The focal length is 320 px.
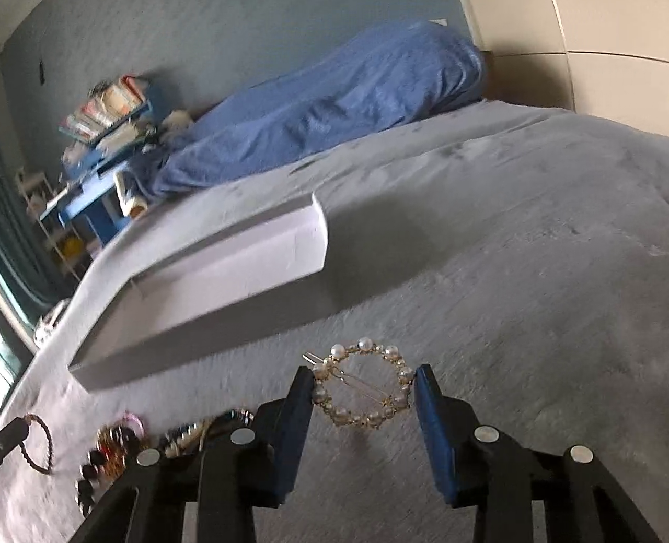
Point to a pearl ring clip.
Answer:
(364, 387)

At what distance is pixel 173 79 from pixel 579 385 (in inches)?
84.11

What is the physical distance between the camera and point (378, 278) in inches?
9.69

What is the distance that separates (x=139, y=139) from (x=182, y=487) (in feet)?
5.105

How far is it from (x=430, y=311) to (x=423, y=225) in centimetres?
12.5

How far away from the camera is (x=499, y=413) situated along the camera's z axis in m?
0.117

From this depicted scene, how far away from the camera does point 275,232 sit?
1.273 feet

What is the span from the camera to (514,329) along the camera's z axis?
154 mm

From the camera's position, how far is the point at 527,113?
605 mm

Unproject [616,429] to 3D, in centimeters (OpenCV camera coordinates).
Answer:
(11.5, 6.3, 8.2)

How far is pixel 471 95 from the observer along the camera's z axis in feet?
2.838

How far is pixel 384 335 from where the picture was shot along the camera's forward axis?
0.191m

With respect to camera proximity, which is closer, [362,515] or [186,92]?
[362,515]

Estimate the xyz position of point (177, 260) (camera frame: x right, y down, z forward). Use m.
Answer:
(-0.208, -0.017, 0.393)

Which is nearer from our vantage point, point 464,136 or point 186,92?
point 464,136

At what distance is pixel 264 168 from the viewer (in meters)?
1.014

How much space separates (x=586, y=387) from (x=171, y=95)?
6.991 feet

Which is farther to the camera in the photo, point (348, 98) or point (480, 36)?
point (480, 36)
